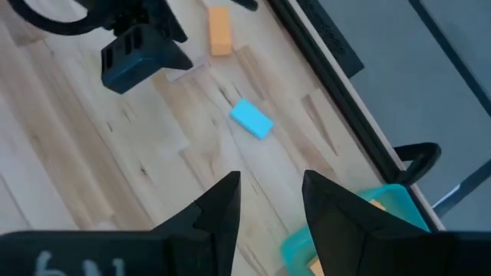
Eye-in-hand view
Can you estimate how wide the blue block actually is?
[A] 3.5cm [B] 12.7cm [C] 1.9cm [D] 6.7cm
A
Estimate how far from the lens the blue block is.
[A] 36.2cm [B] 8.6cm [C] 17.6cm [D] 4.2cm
A
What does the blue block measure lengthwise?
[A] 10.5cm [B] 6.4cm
B
